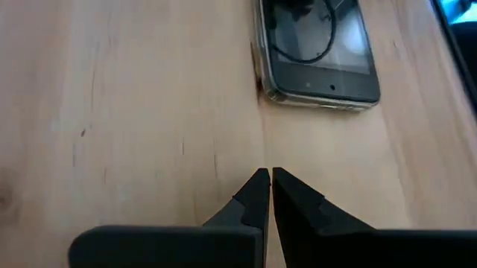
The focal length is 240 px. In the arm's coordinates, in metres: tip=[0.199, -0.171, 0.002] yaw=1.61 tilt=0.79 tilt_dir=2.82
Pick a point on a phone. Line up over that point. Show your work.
Phone: pixel (326, 79)
Going straight down, the gripper lands at: (253, 183)
Offset right in the image ≈ 0.041 m
Offset up in the image ≈ 0.061 m
Image right, in the arm's axes = (cos(yaw), sin(yaw)) = (cos(1.61), sin(1.61)) = (-0.039, 0.999)
Image up, in the arm's axes = (-sin(yaw), cos(yaw)) = (-0.999, -0.039)
Move = offset right × image right + offset up × image up = 0.041 × (-0.039, 0.999) + 0.061 × (-0.999, -0.039) = (-0.063, 0.039) m
New position = tip + move = (0.199, -0.171) + (-0.063, 0.039) = (0.136, -0.132) m
Distance to move = √((-0.063)² + 0.039²) = 0.074 m
Lined up to begin with (within 0.02 m)? 0.074 ≥ 0.02, so no
